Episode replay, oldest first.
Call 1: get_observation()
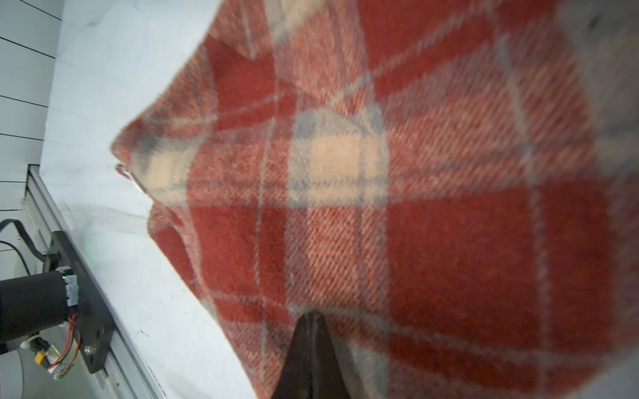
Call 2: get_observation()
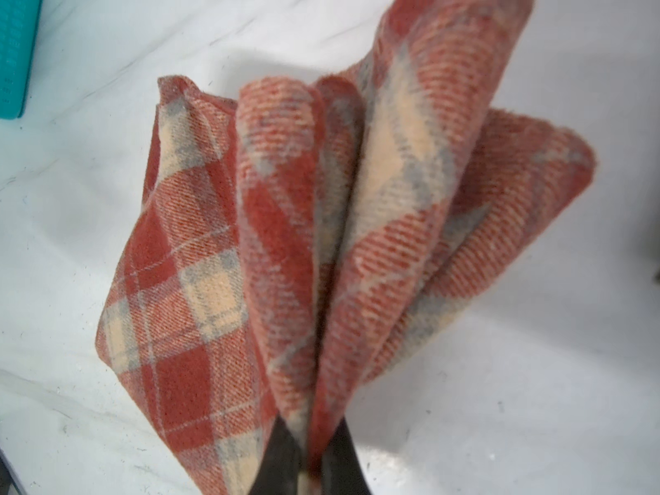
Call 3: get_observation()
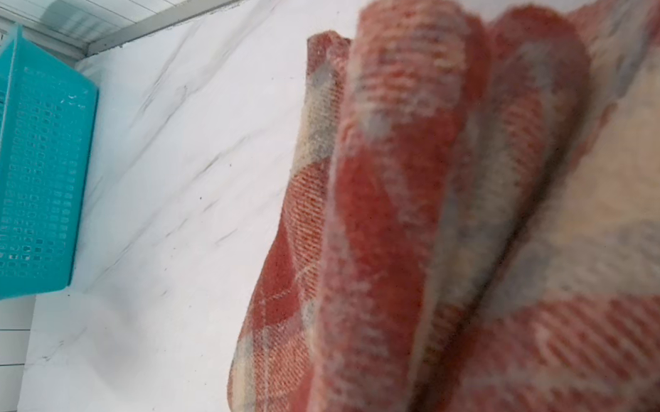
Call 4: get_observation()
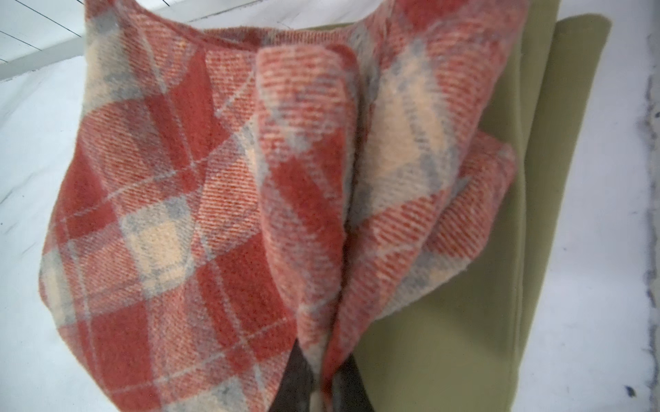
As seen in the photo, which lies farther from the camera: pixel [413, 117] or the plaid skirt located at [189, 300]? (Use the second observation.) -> the plaid skirt located at [189, 300]
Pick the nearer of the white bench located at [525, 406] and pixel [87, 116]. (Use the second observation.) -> the white bench located at [525, 406]
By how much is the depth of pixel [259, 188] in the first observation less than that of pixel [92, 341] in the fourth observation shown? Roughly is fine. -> 3cm
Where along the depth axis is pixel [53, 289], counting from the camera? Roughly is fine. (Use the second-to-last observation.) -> 69cm
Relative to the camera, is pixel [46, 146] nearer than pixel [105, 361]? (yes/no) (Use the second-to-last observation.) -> no
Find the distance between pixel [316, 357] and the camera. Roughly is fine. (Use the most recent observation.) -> 7cm
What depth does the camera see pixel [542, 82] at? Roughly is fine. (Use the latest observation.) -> 11cm
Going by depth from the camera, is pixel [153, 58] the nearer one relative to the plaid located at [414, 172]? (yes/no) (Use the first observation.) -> no
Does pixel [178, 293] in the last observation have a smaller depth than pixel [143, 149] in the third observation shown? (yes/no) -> yes
